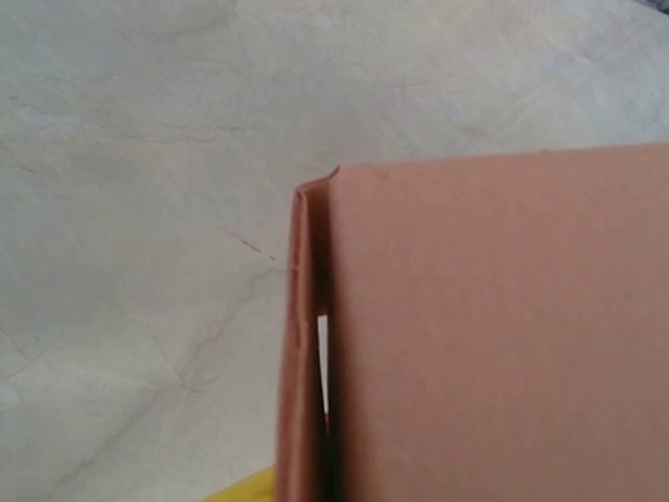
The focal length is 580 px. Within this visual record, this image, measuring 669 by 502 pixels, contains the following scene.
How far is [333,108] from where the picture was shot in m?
0.315

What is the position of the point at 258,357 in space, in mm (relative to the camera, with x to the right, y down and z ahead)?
(-32, 44, 240)

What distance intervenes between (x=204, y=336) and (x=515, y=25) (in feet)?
1.203

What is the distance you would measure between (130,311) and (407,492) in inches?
7.39

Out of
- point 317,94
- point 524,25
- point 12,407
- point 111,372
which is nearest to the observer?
point 12,407

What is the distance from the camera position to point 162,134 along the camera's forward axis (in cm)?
25.2

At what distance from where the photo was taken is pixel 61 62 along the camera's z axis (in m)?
0.238

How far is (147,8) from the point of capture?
0.889 feet

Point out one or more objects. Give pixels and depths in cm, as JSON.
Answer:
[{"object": "paper box", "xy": [569, 391], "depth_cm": 5.4}]

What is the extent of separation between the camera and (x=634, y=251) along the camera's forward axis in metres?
0.065

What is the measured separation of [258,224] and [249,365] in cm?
6.4

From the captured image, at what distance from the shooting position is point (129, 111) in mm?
247

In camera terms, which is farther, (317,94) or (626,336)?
(317,94)

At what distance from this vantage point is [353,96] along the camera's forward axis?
1.071 ft

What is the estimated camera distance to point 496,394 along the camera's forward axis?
0.180 feet

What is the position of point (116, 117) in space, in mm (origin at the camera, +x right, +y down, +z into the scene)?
(-90, -55, 243)

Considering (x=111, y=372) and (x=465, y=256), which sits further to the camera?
(x=111, y=372)

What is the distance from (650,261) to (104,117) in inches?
8.88
